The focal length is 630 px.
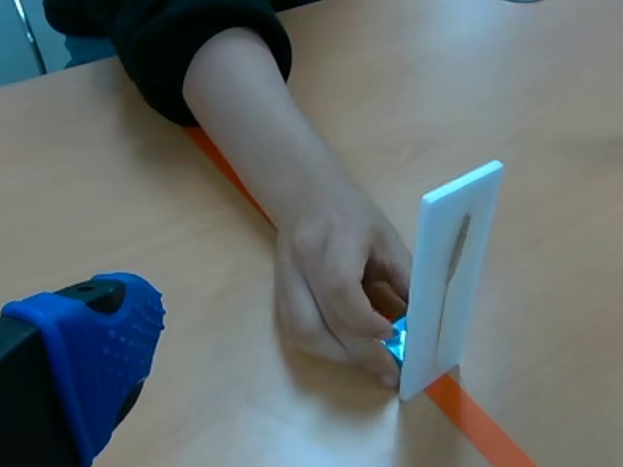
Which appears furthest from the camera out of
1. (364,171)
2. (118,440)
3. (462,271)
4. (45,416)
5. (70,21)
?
(70,21)

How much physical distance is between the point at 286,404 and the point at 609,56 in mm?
541

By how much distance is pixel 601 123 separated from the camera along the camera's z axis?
56.9cm

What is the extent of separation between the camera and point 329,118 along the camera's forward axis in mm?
569

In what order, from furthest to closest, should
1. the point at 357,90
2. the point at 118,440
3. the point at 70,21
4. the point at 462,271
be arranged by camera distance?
the point at 70,21 → the point at 357,90 → the point at 118,440 → the point at 462,271

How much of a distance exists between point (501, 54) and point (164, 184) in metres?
0.383

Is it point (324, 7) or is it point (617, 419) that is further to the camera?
point (324, 7)

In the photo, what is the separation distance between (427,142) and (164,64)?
22.3cm

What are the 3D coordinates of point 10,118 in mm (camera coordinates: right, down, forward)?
(-260, -99, 567)

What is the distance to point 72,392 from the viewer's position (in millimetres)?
90

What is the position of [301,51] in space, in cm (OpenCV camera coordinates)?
(-0.8, -18.7, 66.1)

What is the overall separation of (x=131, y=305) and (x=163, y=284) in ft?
1.082

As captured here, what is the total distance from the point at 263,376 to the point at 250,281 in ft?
0.257

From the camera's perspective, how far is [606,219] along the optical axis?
1.544 feet

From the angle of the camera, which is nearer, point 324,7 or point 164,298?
point 164,298

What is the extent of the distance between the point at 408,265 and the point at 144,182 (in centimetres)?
23.0

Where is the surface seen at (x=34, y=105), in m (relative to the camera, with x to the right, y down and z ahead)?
(-0.246, -0.113, 0.583)

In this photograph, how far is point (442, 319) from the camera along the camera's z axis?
326 mm

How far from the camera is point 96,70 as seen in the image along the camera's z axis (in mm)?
629

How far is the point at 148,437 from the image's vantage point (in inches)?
13.37

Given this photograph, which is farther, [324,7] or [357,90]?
[324,7]

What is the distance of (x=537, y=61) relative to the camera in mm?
654

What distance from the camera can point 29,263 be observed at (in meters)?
0.438
